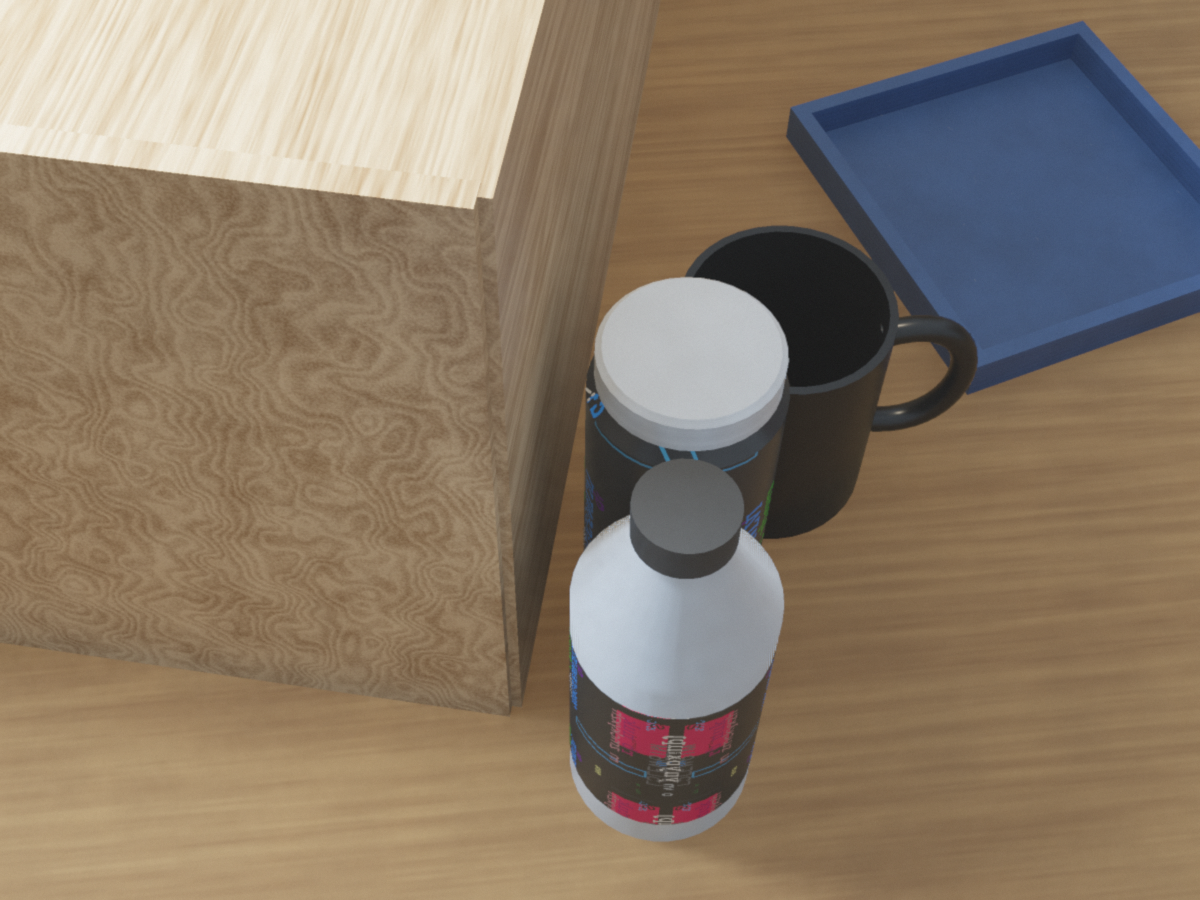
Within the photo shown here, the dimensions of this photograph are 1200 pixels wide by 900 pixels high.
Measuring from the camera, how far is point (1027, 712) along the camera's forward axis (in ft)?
1.825

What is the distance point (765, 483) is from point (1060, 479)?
0.175m

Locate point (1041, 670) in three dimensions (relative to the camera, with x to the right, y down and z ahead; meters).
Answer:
(0.160, 0.080, 0.566)

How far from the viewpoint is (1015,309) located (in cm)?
66.0

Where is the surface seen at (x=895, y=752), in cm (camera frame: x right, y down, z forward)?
(10.3, 10.6, 54.7)

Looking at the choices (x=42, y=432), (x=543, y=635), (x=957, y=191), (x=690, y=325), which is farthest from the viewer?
(x=957, y=191)

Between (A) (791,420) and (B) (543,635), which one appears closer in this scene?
(A) (791,420)

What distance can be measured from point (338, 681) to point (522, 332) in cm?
18.4

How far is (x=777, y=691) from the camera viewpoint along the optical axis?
55.9 centimetres

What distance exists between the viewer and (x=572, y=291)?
0.539 metres

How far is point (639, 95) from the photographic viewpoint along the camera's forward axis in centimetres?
72.1

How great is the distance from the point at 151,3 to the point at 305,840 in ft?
0.920

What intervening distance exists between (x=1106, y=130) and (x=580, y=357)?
293 millimetres

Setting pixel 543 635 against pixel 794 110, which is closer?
pixel 543 635

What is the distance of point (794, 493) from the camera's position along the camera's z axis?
22.48 inches

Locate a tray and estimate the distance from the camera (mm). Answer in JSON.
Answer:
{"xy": [1017, 197], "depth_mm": 697}

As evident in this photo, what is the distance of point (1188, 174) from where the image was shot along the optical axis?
69.7 cm

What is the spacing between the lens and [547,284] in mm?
465
